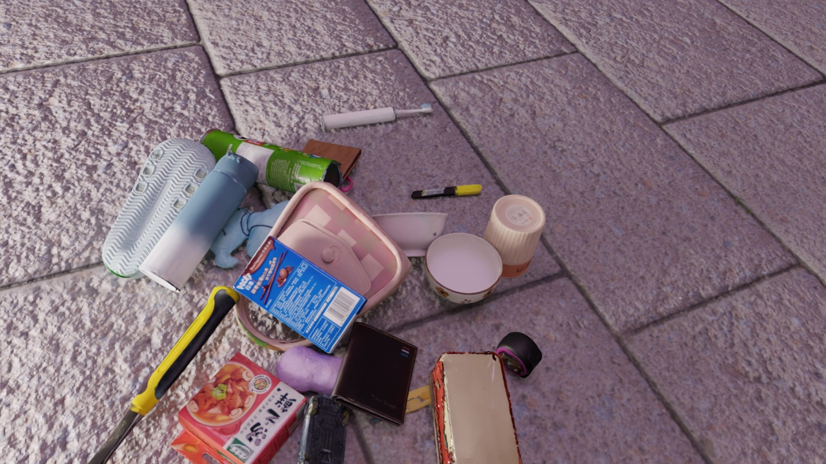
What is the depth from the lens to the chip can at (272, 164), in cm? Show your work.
Edges: (201, 141), (343, 180)
True size parallel to the image plane ≈ 23.7 cm
Size in pixels = √((343 − 201)² + (180 − 141)²) = 147 px
Focal length ≈ 590 px
Depth = focal length × true size / size in pixels = 590 × 23.7 / 147 = 95.1 cm
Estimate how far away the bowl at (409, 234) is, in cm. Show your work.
Edges: (372, 216), (447, 216)
True size parallel to the image plane ≈ 11.4 cm
Size in pixels = 447 − 372 = 75 px
Depth = focal length × true size / size in pixels = 590 × 11.4 / 75 = 89.7 cm
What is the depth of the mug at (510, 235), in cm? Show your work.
Edges: (529, 197), (501, 276)
True size parallel to the image plane ≈ 12.9 cm
Size in pixels = √((529 − 501)² + (276 − 197)²) = 84 px
Depth = focal length × true size / size in pixels = 590 × 12.9 / 84 = 90.6 cm
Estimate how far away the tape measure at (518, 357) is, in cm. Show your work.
Edges: (501, 339), (535, 367)
True size parallel to the image plane ≈ 5.9 cm
Size in pixels = √((535 − 501)² + (367 − 339)²) = 44 px
Depth = focal length × true size / size in pixels = 590 × 5.9 / 44 = 79.1 cm
